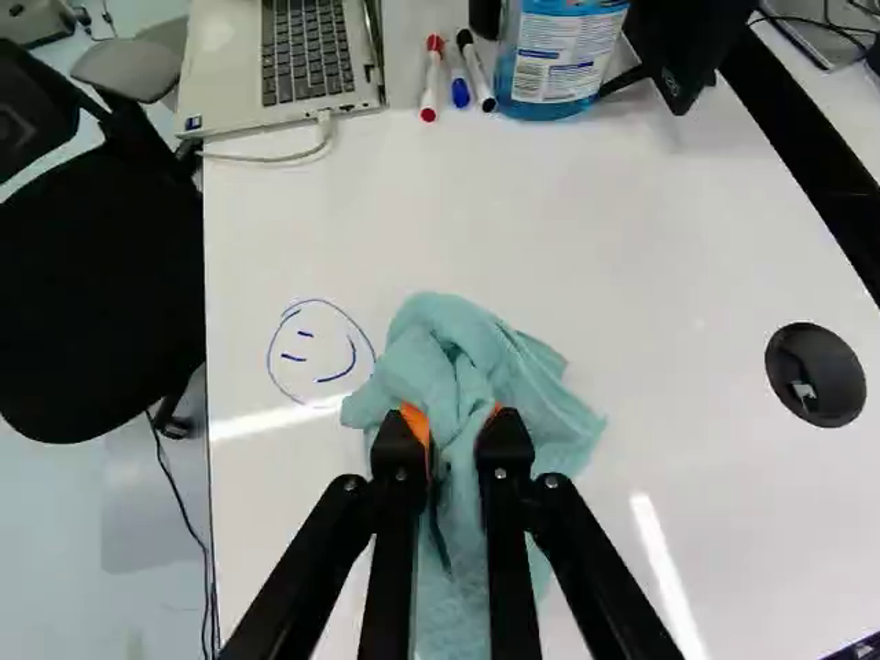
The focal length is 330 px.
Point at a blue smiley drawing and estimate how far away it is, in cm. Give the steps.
Location: (323, 355)
Edges: (279, 391), (351, 319)
Size in the image = √((351 − 279)² + (391 − 319)²) = 102 px
Actual size ≈ 8.2 cm
Depth = focal length × actual size ÷ size in the image = 330 × 8.2 ÷ 102 = 26.5 cm
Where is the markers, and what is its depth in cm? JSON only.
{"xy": [457, 76], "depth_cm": 36.2}
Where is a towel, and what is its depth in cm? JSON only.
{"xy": [481, 337], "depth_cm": 15.6}
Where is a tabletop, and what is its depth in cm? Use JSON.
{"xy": [619, 234], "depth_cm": 31.0}
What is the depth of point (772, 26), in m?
0.391
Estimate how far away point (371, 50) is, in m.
0.372
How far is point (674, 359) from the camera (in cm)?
27.3
